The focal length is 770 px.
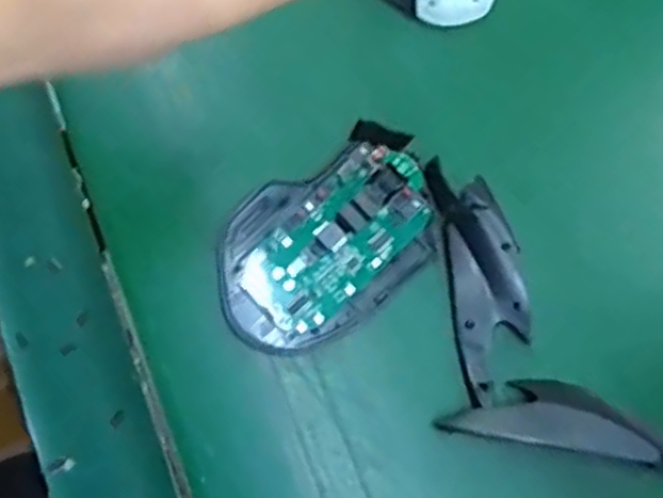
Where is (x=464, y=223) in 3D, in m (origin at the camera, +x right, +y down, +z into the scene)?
(0.058, -0.012, 0.356)

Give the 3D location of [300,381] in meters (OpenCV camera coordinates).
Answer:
(-0.015, 0.057, 0.344)

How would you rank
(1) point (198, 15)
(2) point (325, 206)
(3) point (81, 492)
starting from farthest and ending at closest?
(2) point (325, 206), (3) point (81, 492), (1) point (198, 15)

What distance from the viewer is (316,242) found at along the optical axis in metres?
0.35

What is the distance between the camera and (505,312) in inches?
14.08

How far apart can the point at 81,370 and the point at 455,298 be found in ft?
0.55

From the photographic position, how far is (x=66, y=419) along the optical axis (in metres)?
0.33

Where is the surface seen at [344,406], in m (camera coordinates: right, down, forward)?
(0.005, 0.067, 0.343)

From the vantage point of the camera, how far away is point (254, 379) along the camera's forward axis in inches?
13.48

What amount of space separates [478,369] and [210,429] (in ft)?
0.39

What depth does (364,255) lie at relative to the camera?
1.153 feet

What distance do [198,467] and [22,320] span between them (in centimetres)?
10.0

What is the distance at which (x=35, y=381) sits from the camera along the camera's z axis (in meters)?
0.33

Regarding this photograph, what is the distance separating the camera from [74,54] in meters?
0.20

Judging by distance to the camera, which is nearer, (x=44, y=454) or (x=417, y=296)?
(x=44, y=454)

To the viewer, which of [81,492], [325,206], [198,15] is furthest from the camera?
[325,206]

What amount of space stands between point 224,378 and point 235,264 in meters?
0.05

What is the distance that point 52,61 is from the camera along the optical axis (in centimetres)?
19.9

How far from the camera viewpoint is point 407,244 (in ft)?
1.18

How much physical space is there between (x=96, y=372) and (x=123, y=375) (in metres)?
0.01

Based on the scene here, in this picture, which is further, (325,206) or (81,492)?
(325,206)
